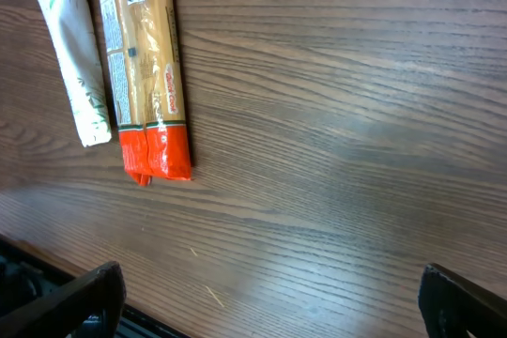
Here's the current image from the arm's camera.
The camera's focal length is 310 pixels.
[request] Measured only along the gripper's pointing direction, how far away from the fingertips is the white tube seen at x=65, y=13 in cm? Answer in a sentence.
[reply] The forward distance from the fingertips along the gripper's axis to the white tube is 29.2 centimeters.
[request] Which way should you move, and how far in each direction, so you point directly at the white tube in cm? Answer in a sentence.
[reply] Aiming the tool tip at the white tube without moving forward requires 22.3 centimeters to the left and 8.7 centimeters up.
